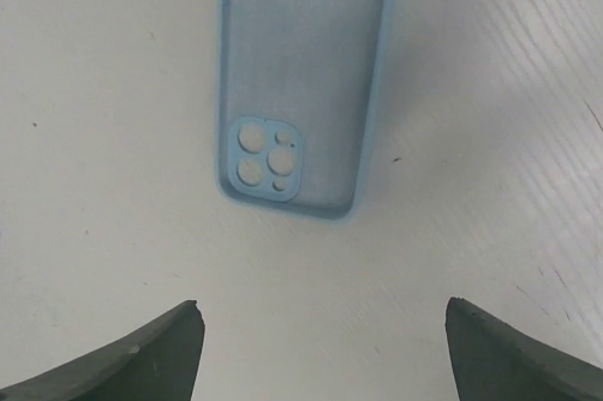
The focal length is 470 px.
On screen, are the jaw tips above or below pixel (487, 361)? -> In the picture, the jaw tips are above pixel (487, 361).
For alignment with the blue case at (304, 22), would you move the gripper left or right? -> The answer is left.
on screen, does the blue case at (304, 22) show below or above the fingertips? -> In the photo, the blue case at (304, 22) is above the fingertips.
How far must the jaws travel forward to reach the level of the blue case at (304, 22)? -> Around 149 mm forward.
